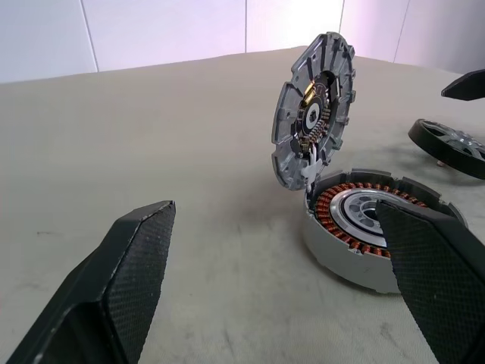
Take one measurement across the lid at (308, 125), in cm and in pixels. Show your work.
Real size ≈ 9.2 cm
Edges: (290, 190), (335, 33)
Apparent size = sqrt((335 - 290)^2 + (190 - 33)^2) = 163 px
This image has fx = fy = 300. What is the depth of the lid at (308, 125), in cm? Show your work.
Depth = focal length * real size / apparent size = 300 * 9.2 / 163 = 16.9 cm
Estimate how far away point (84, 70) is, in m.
0.644
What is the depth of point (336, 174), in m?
0.218
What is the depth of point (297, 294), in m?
0.164
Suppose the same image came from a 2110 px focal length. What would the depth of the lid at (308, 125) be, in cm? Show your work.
Depth = focal length * real size / apparent size = 2110 * 9.2 / 163 = 119.1 cm
